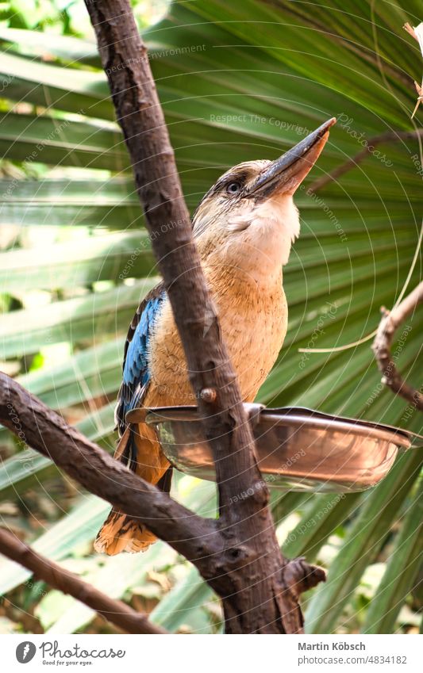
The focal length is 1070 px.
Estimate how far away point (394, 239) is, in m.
1.017
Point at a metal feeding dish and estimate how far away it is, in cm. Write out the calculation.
Location: (288, 446)
Opposite edges: (126, 418), (409, 446)
Span in the image = √((409 - 126)² + (446 - 418)²) = 284 px
Physical span ≈ 20.0 cm
Depth = focal length · physical span / span in the image = 1070 · 20.0 / 284 = 75.4 cm
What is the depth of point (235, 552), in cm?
76.0
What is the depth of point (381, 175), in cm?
99.9
